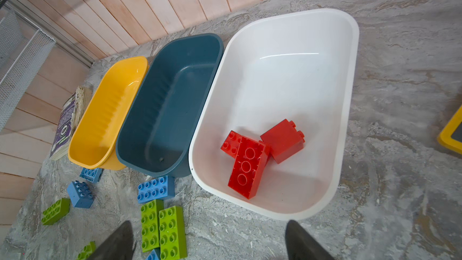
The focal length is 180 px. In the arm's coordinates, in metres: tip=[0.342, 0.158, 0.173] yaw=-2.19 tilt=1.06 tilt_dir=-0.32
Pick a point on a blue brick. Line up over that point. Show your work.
Blue brick: at (157, 188)
Where the gripper would land: (269, 233)
Error right in the picture ≈ -0.167 m
Error up in the picture ≈ 0.063 m
Picture right, in the arm's axes = (cos(yaw), sin(yaw)) = (cos(-2.19), sin(-2.19)) = (-0.580, -0.814)
Picture up, in the arm's axes = (-sin(yaw), cos(yaw)) = (0.814, -0.580)
Move = error right × picture right + error up × picture up = -0.167 × (-0.580, -0.814) + 0.063 × (0.814, -0.580) = (0.148, 0.099) m
New position = tip + move = (0.342, 0.158) + (0.148, 0.099) = (0.490, 0.257) m
Distance to move = √(0.148² + 0.099²) = 0.178 m
Already lined up (within 0.02 m)? 0.178 ≥ 0.02, so no
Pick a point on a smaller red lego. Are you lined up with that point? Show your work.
Smaller red lego: at (282, 138)
Where the gripper would land: (269, 233)
Error right in the picture ≈ 0.039 m
Error up in the picture ≈ 0.093 m
Picture right, in the arm's axes = (cos(yaw), sin(yaw)) = (cos(-2.19), sin(-2.19)) = (-0.580, -0.814)
Picture up, in the arm's axes = (-sin(yaw), cos(yaw)) = (0.814, -0.580)
Move = error right × picture right + error up × picture up = 0.039 × (-0.580, -0.814) + 0.093 × (0.814, -0.580) = (0.053, -0.086) m
New position = tip + move = (0.342, 0.158) + (0.053, -0.086) = (0.395, 0.072) m
Distance to move = √(0.053² + (-0.086)²) = 0.101 m
Lined up (within 0.02 m)? 0.101 ≥ 0.02, so no
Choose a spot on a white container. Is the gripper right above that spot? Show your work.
White container: at (286, 72)
Where the gripper would land: (269, 233)
Error right in the picture ≈ 0.065 m
Error up in the picture ≈ 0.209 m
Picture right, in the arm's axes = (cos(yaw), sin(yaw)) = (cos(-2.19), sin(-2.19)) = (-0.580, -0.814)
Picture up, in the arm's axes = (-sin(yaw), cos(yaw)) = (0.814, -0.580)
Move = error right × picture right + error up × picture up = 0.065 × (-0.580, -0.814) + 0.209 × (0.814, -0.580) = (0.132, -0.174) m
New position = tip + move = (0.342, 0.158) + (0.132, -0.174) = (0.474, -0.016) m
Distance to move = √(0.132² + (-0.174)²) = 0.218 m
Lined up (within 0.02 m)? 0.218 ≥ 0.02, so no
